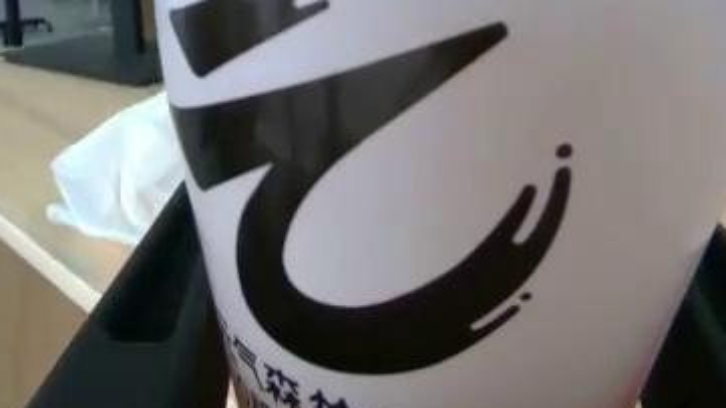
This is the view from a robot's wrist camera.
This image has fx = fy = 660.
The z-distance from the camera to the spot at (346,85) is 2.3 in.
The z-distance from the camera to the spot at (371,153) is 2.4 in.
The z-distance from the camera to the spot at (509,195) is 2.4 in.
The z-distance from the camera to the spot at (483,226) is 2.5 in.
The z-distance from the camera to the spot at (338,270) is 2.7 in.
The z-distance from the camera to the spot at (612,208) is 2.5 in.
